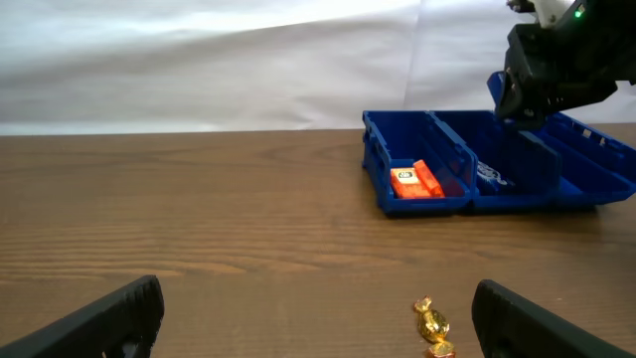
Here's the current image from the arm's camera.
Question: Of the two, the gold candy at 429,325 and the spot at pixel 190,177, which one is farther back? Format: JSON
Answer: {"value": "spot at pixel 190,177"}

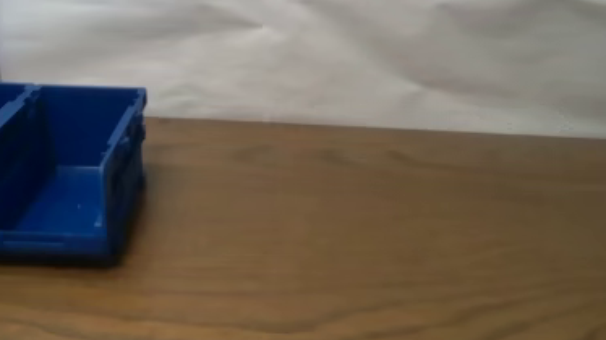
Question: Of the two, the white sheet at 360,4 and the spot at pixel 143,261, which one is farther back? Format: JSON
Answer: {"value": "white sheet at 360,4"}

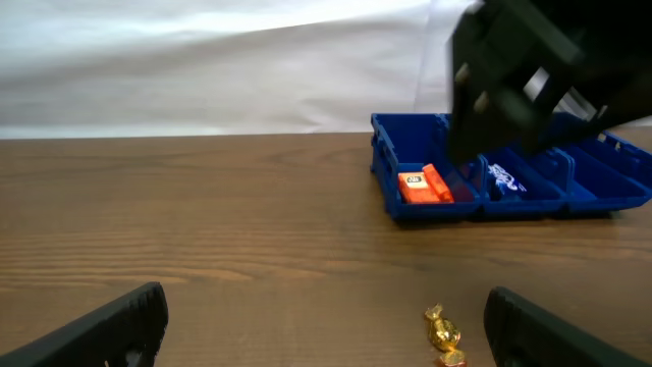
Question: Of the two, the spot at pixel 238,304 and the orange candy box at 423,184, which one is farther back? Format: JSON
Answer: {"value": "orange candy box at 423,184"}

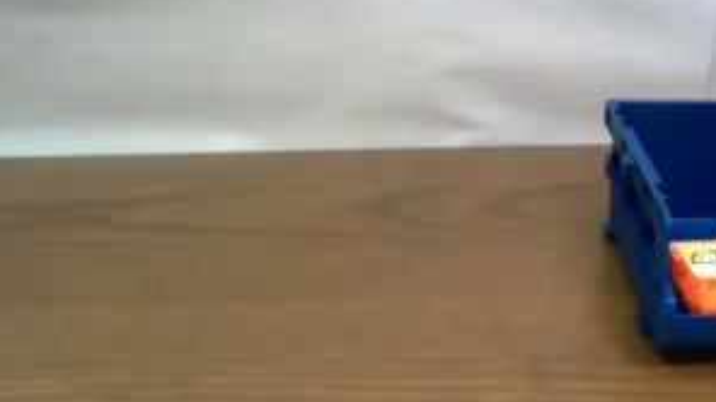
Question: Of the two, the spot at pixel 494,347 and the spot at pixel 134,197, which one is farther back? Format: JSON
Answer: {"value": "spot at pixel 134,197"}

